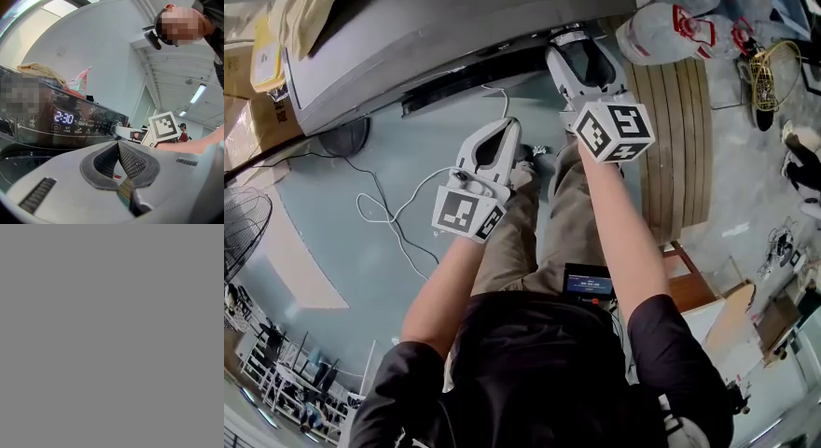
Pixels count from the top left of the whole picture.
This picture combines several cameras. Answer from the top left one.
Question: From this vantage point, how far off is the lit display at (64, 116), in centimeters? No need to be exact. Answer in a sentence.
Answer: Looking through the camera, the lit display at (64, 116) is about 13 cm away.

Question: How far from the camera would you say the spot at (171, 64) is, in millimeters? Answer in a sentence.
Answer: From the viewpoint of this photo, the spot at (171, 64) is 1150 mm away.

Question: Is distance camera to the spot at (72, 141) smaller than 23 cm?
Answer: yes

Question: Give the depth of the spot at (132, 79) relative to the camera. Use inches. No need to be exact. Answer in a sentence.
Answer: The spot at (132, 79) lies at roughly 58 in from the camera.

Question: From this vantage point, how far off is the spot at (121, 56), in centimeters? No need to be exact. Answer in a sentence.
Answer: Seen from the camera, the spot at (121, 56) lies at a depth of 104 cm.

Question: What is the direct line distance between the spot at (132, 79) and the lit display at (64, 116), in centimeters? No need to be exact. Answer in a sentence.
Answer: The real-world distance between the spot at (132, 79) and the lit display at (64, 116) is approximately 168 cm.

